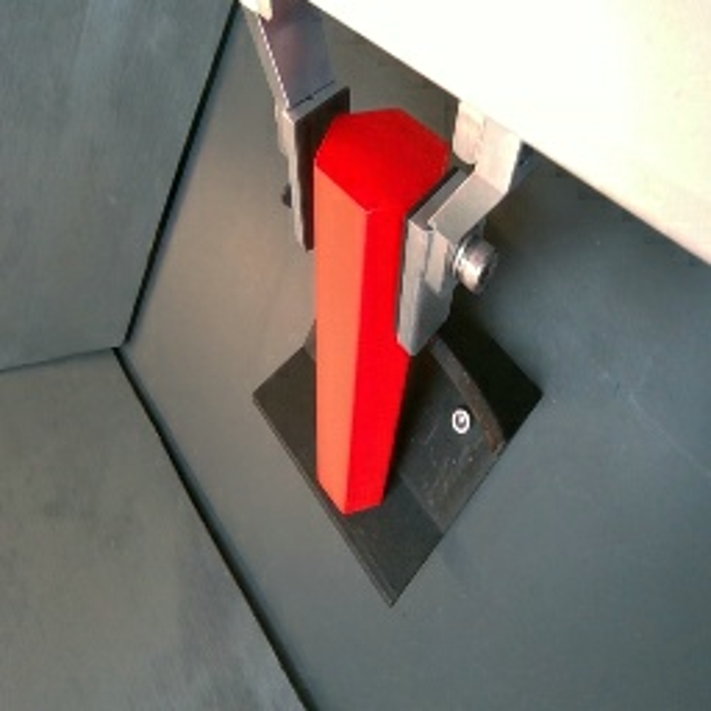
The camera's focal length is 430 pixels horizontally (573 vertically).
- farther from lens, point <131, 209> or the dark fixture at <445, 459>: Point <131, 209>
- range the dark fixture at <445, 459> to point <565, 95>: 18 cm
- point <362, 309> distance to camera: 14 cm
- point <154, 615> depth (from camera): 32 cm
